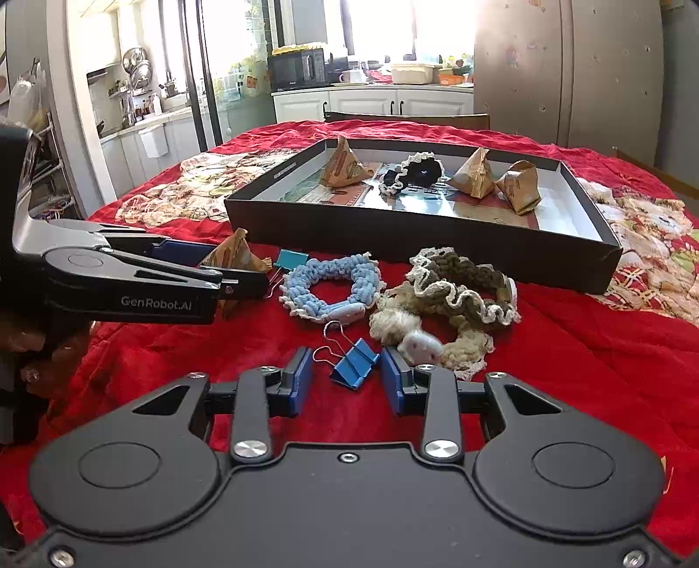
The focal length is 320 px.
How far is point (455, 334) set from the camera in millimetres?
174

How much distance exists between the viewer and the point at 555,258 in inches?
7.36

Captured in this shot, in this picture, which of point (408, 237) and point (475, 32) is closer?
point (408, 237)

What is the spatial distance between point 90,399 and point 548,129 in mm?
1571

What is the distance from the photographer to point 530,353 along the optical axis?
156 millimetres

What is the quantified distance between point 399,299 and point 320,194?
0.196m

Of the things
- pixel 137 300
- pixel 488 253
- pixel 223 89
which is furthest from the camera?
pixel 223 89

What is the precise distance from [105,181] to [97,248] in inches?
58.46

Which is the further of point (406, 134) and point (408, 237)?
point (406, 134)

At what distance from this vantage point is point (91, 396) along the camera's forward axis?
0.466 feet

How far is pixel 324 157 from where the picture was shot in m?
0.426

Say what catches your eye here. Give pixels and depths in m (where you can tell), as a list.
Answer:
- blue binder clip [354, 363]: 0.158 m
- box [420, 245]

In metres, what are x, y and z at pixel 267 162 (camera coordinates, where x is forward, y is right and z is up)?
(0.495, -0.129, 0.181)

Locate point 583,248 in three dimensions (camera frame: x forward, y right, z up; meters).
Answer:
(0.174, 0.157, 0.017)

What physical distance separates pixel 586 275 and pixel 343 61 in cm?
225.1

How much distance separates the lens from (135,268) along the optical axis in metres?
0.124

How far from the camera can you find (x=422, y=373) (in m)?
0.098

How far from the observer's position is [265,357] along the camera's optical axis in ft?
0.560
